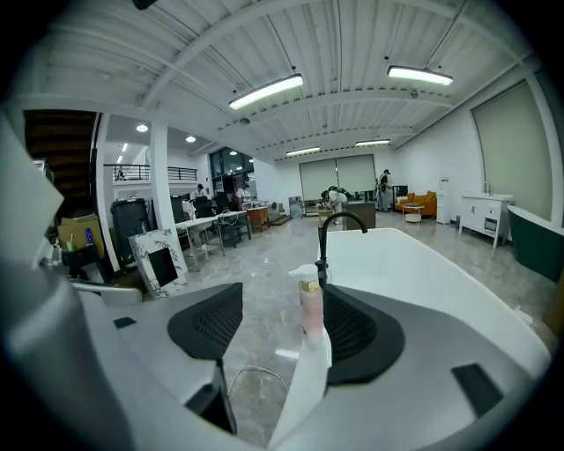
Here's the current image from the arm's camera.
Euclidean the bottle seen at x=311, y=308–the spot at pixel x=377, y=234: 1.08 m
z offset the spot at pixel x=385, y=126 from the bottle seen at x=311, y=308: 2.80 m
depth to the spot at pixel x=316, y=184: 5.13 m
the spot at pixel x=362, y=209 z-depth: 1.92 m
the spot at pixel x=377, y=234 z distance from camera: 1.01 m
